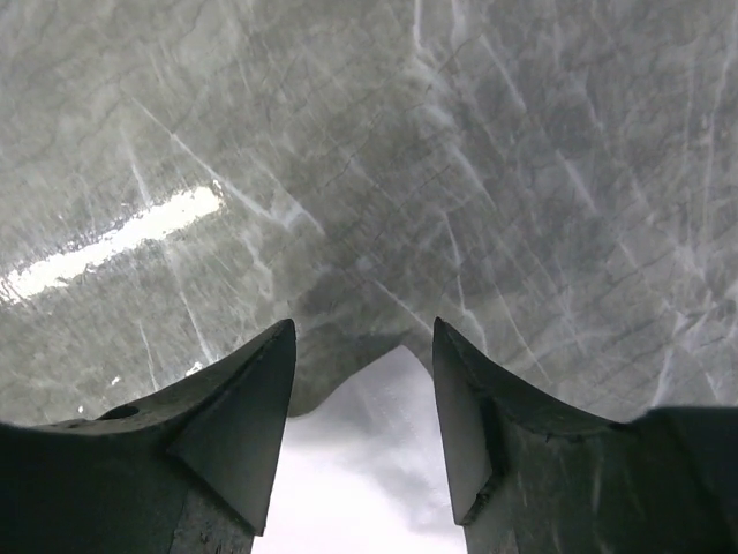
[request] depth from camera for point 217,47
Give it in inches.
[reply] 5.2 in
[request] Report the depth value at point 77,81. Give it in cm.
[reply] 13.0 cm
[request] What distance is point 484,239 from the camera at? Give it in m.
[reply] 0.158 m
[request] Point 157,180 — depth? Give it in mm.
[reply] 141 mm
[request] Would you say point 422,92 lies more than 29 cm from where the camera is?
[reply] no
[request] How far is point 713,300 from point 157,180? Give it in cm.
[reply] 20.6 cm
